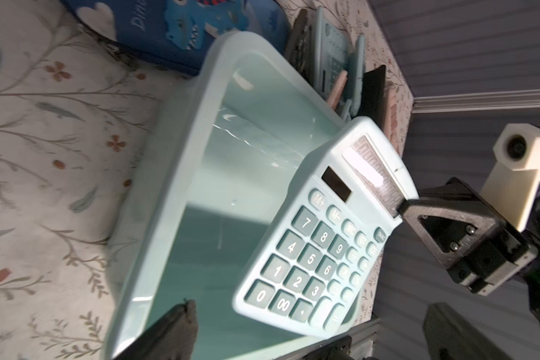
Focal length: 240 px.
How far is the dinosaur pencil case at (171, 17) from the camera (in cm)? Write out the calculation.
Real size: about 20.6 cm
Edges: (74, 17), (285, 17)
Size in pixels = 285 - 74 = 211 px
Depth = focal length * real size / size in pixels = 240 * 20.6 / 211 = 23.4 cm
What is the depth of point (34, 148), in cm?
18.8
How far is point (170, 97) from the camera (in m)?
0.249
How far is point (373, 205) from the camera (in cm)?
19.6
